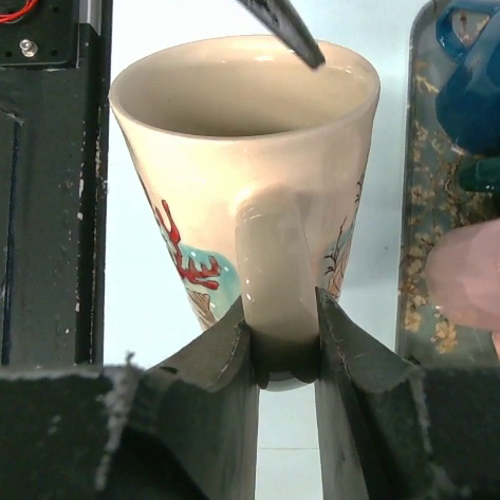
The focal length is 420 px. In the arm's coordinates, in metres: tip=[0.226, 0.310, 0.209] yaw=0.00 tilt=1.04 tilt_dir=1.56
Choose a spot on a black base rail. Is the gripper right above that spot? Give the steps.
Black base rail: at (12, 204)
Spot straight below the gripper: (287, 295)
Gap right in the picture ≈ -0.237 m
Gap up in the picture ≈ 0.086 m
Picture right, in the arm's axes = (cos(yaw), sin(yaw)) = (cos(0.00), sin(0.00)) = (1.000, 0.000)
Picture up, in the arm's axes = (-sin(yaw), cos(yaw)) = (0.000, 1.000)
Move = gap right * picture right + gap up * picture up = -0.237 * (1.000, 0.000) + 0.086 * (0.000, 1.000) = (-0.237, 0.086) m
Goal = tip + move = (0.226, 0.310) + (-0.237, 0.086) = (-0.011, 0.396) m
Distance to move = sqrt((-0.237)^2 + 0.086^2) = 0.252 m
Lined up (within 0.02 m)? 0.252 >= 0.02, so no
